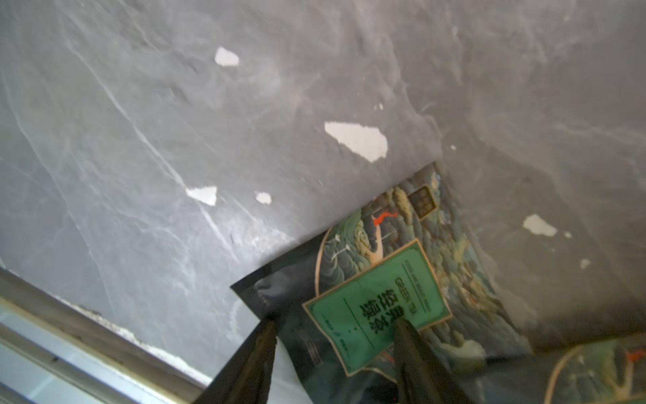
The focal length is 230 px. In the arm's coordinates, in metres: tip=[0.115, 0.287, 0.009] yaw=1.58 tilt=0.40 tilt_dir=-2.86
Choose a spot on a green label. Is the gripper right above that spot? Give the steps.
Green label: pixel (355, 312)
Spot straight below the gripper: (331, 332)
Gap right in the image ≈ 0.010 m
Gap up in the image ≈ 0.010 m
Image right, in the arm's axes = (cos(yaw), sin(yaw)) = (cos(1.58), sin(1.58)) = (-0.009, 1.000)
Image up, in the arm's axes = (-sin(yaw), cos(yaw)) = (-1.000, -0.009)
Move = gap right × image right + gap up × image up = 0.010 × (-0.009, 1.000) + 0.010 × (-1.000, -0.009) = (-0.010, 0.010) m
Goal = tip + move = (0.115, 0.287) + (-0.010, 0.010) = (0.105, 0.297) m
Length of the move = √((-0.010)² + 0.010²) = 0.014 m
Lined up (within 0.02 m)? 0.014 < 0.02, so yes
